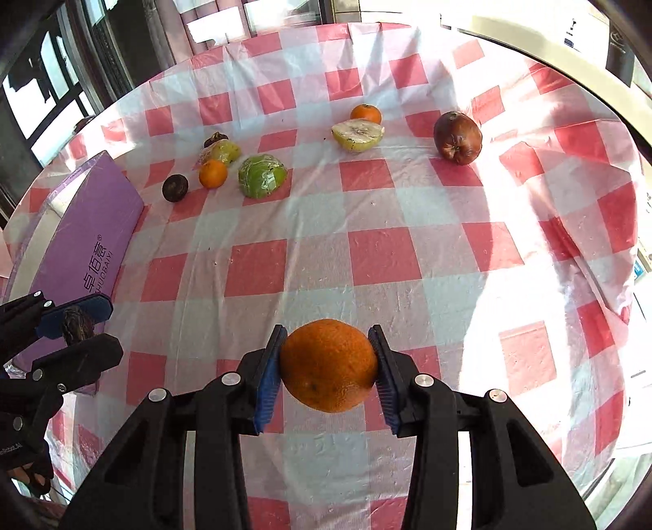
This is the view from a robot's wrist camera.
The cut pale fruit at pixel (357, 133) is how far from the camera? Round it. 27cm
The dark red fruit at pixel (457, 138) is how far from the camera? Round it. 23cm
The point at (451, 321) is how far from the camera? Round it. 18cm
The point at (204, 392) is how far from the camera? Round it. 7cm
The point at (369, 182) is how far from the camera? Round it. 26cm
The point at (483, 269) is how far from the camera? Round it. 20cm
